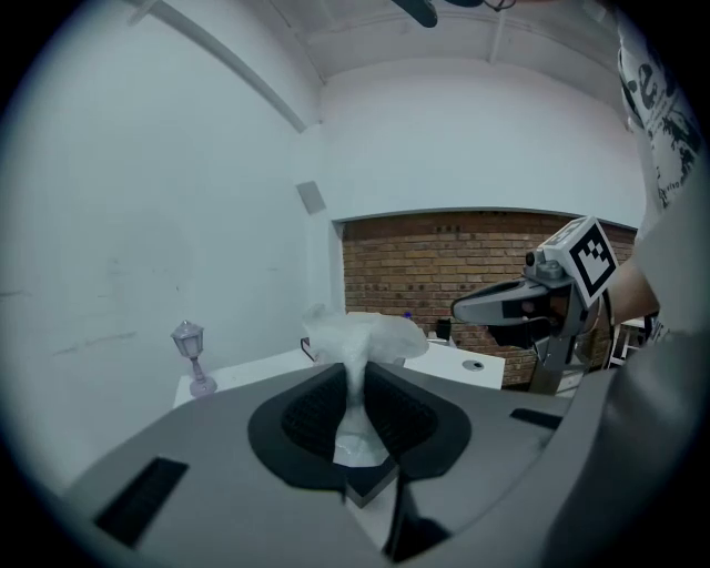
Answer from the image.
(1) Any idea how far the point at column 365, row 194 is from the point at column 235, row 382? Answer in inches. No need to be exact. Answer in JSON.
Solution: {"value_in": 52}
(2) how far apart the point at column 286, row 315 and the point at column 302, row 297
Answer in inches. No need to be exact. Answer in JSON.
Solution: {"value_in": 8}
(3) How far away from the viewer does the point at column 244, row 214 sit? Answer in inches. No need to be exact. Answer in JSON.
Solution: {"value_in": 28}
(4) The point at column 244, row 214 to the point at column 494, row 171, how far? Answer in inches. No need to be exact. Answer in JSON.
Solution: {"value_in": 65}
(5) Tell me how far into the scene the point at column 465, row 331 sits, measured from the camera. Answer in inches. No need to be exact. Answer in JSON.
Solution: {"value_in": 47}
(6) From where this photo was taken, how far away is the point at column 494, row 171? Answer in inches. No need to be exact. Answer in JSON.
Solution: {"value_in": 35}
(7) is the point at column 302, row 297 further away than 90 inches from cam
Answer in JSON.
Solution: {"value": false}
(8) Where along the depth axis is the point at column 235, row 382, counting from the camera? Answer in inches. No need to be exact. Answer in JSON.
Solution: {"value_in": 16}
